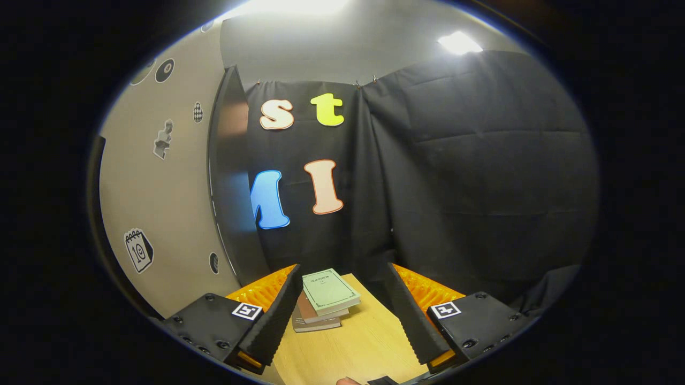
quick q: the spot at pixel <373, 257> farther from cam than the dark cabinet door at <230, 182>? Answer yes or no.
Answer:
Yes
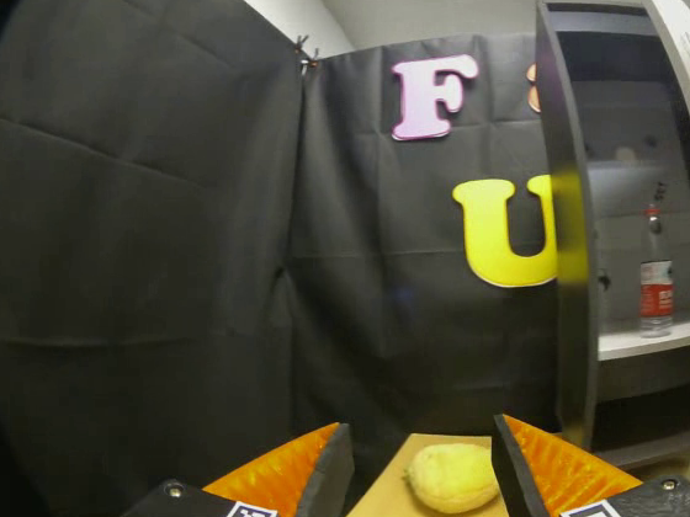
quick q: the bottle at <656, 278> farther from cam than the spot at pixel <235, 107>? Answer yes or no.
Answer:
No
